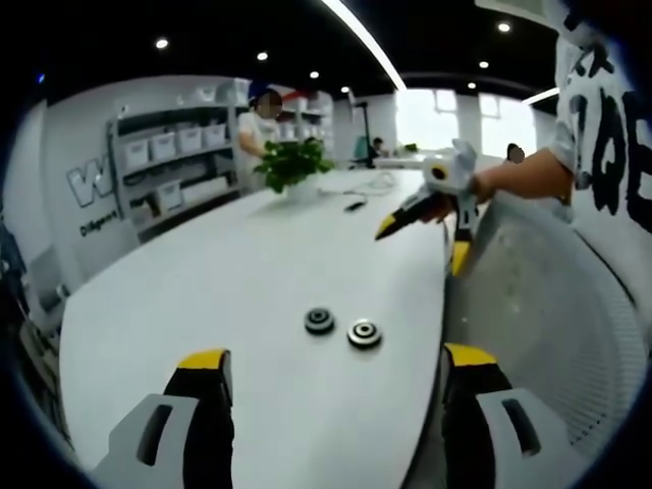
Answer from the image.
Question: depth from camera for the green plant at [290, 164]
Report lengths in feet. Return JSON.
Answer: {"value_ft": 2.8}

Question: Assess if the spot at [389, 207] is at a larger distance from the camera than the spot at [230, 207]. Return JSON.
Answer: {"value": false}

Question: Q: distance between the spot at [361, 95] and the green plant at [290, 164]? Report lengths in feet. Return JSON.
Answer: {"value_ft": 17.1}

